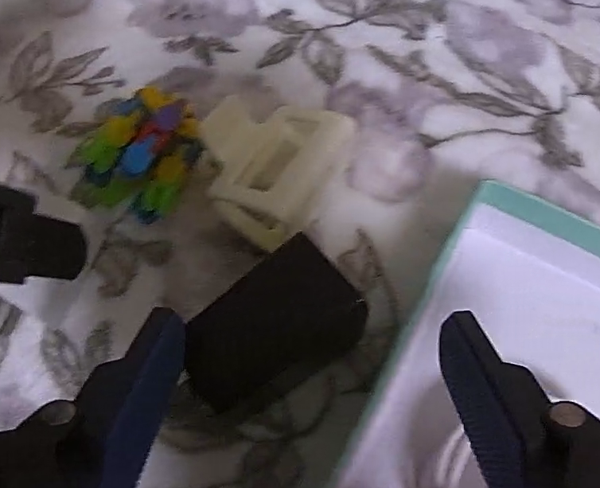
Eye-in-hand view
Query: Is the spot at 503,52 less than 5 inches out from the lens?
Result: No.
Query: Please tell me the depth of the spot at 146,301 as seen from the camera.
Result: 6.7 inches.
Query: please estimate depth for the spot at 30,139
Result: 7.9 inches.
